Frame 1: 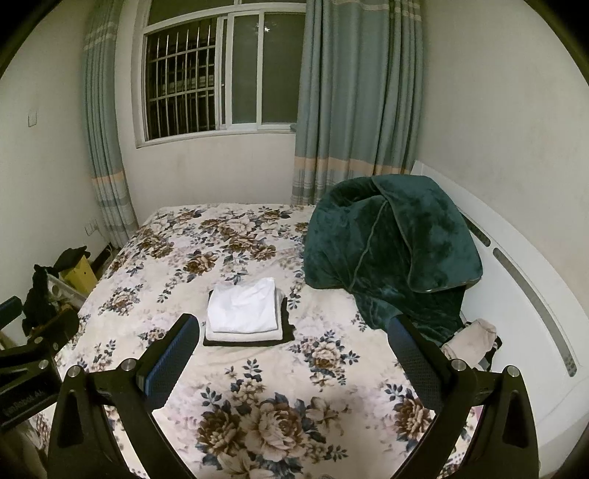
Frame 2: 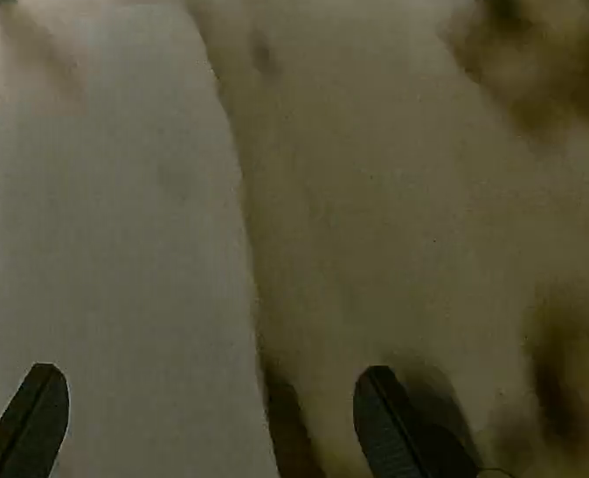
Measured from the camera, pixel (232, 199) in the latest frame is 14 centimeters away.
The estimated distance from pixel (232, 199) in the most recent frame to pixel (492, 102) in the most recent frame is 7 centimeters.
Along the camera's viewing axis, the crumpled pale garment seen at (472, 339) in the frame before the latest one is 63 centimeters out.
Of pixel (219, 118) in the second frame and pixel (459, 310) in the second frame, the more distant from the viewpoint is pixel (219, 118) in the second frame.
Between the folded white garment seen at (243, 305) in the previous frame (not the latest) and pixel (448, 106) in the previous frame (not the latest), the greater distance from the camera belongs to pixel (448, 106) in the previous frame (not the latest).
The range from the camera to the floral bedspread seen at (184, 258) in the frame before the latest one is 107 centimeters.
